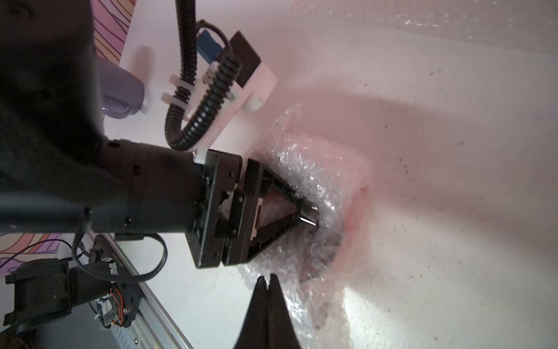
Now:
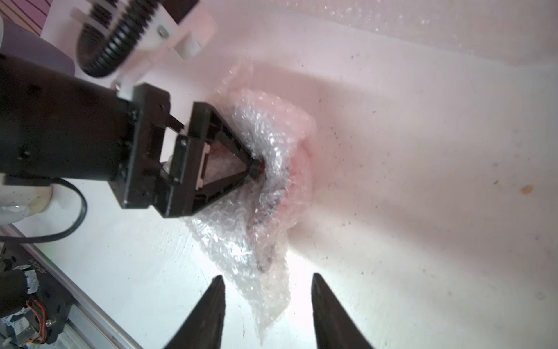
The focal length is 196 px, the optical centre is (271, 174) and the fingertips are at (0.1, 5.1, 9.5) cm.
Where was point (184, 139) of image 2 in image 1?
[241, 195]
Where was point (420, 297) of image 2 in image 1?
out of view
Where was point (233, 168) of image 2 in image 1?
[282, 211]
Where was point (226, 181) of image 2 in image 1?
[277, 225]
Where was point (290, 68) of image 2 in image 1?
[351, 90]
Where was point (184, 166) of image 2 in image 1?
[240, 221]
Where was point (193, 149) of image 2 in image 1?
[249, 204]
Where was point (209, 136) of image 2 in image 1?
[262, 191]
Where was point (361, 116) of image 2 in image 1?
[442, 147]
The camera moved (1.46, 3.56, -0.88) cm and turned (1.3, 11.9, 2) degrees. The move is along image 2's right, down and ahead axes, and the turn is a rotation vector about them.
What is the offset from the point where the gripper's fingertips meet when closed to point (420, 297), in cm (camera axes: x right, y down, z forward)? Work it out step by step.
In image 1: out of view, so can't triangulate
Estimated depth ≈ 17.5 cm
Right of the camera ≈ 13.4 cm
Down from the camera ≈ 10.3 cm
Offset = (right, down, depth) − fingertips = (13.4, 10.3, 17.5) − (0.1, 5.1, 9.5) = (13.3, 5.2, 8.0) cm
Would closing now pinch that exact spot? no
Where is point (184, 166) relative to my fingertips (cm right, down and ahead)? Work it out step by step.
In image 1: (240, 221)
Lens distortion: small
Without the rotation = (240, 221) rotated by (-1.3, -11.9, -2) degrees = (198, 230)
Disparity in y = 230 − 166 = 64 px
Pixels from centre = 230 − 174 = 56 px
Depth = (focal length × move down − pixels from centre × move ahead) ÷ disparity = (196 × 3.56 − 56 × (-0.88)) ÷ 64 = (697.76 − (-49.28)) ÷ 64 = 747.04 ÷ 64 = 11.7 cm
Right of the camera = (x − centre x) × depth ÷ focal length = (184 − 271) × 11.7 ÷ 196 = -5.2 cm
Down from the camera = (y − centre y) × depth ÷ focal length = (166 − 174) × 11.7 ÷ 196 = -0.5 cm
Offset = (right, down, depth) − fingertips = (-5.2, -0.5, 11.7) − (0.1, 5.1, 9.5) = (-5.3, -5.6, 2.2) cm
Would closing now pinch that exact spot? no
